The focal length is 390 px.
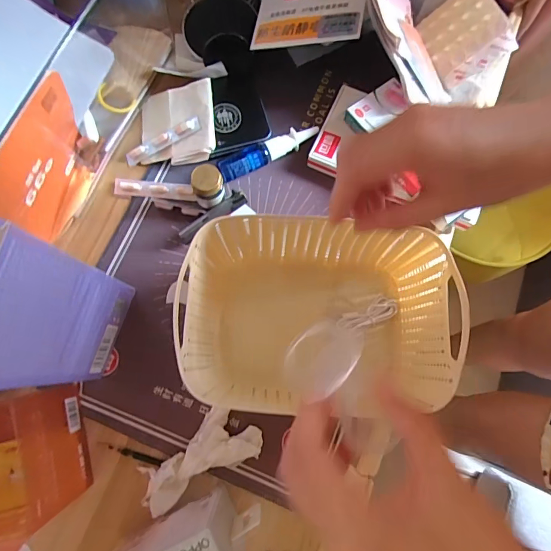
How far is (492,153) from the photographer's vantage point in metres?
0.21

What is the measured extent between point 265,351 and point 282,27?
0.33 meters

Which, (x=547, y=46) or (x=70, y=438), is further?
(x=547, y=46)

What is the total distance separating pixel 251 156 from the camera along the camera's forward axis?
1.310 ft

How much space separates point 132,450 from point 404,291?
11.62 inches

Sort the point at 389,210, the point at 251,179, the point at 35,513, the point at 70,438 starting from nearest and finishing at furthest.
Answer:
the point at 389,210
the point at 35,513
the point at 70,438
the point at 251,179

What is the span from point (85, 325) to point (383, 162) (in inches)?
9.92

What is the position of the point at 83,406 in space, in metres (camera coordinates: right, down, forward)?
(-0.179, 0.122, 0.361)

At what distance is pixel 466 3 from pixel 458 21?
1.7 cm

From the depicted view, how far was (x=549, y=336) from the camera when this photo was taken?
58.7 cm

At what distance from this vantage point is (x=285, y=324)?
15.00 inches

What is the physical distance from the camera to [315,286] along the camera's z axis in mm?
390

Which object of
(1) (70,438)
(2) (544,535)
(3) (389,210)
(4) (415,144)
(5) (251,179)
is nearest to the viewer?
(4) (415,144)

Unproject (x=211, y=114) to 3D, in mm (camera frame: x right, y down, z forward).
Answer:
(-67, -167, 403)

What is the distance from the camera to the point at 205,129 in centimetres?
40.0

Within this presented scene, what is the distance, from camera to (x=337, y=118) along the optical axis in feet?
1.36

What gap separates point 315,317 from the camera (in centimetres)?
38.3

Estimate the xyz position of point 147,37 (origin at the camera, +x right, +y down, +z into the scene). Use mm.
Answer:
(-143, -267, 436)

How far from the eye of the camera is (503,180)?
0.21m

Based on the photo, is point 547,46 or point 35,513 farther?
point 547,46

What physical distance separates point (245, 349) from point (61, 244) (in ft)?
0.71

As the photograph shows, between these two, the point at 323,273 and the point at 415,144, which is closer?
the point at 415,144

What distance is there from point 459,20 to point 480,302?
77.9 centimetres
